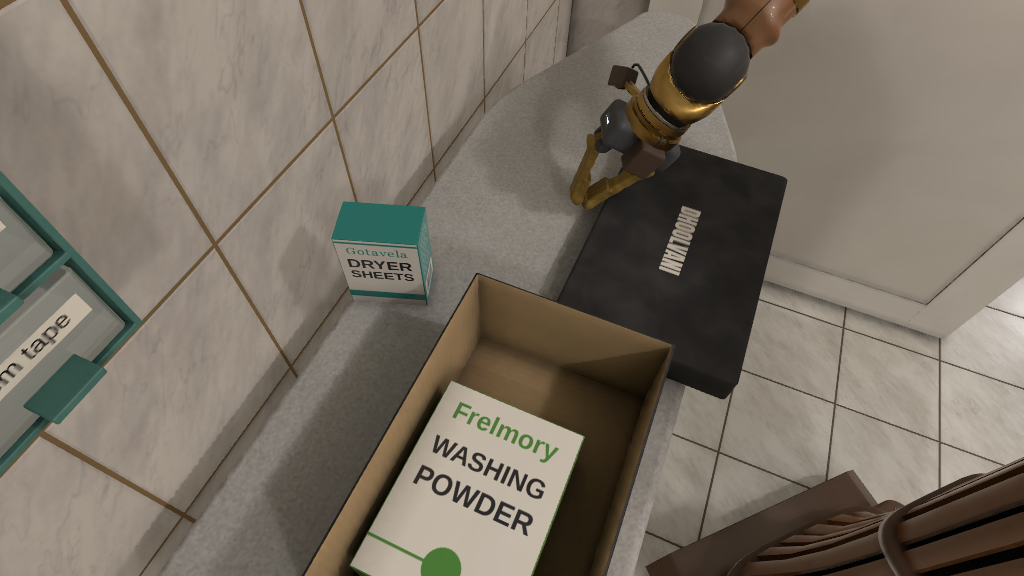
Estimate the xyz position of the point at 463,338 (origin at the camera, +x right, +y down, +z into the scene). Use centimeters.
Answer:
(-4.8, 5.0, 57.2)

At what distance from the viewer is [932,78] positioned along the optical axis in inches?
46.08

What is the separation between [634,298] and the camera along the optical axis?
630 millimetres

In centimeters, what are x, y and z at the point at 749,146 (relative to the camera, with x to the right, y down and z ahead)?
(59.1, -35.2, 145.2)

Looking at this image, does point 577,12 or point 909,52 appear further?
point 577,12

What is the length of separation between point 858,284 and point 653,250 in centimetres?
126.7

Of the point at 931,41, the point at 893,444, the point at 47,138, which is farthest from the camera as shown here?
the point at 893,444

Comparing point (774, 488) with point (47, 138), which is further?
point (774, 488)

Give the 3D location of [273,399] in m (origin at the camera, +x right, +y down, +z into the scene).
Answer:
(-0.302, 0.141, 0.739)

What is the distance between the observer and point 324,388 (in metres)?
0.598

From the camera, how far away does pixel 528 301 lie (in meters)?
0.543

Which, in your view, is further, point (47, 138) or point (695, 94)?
point (695, 94)

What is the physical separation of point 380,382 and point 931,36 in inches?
47.86

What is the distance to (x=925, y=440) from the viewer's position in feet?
4.947

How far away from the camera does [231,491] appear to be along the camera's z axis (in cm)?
53.8

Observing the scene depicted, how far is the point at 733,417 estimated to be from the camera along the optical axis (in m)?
1.529

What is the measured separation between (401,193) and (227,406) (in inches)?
15.32

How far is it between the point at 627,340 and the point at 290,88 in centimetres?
40.4

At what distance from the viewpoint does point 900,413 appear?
1.549 m

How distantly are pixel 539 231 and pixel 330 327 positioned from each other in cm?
32.7

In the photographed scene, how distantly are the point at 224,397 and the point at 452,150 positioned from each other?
0.559 m

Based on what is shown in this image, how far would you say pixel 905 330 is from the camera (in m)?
1.698

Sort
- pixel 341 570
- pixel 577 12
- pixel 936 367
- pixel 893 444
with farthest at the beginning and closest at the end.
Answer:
pixel 936 367, pixel 893 444, pixel 577 12, pixel 341 570
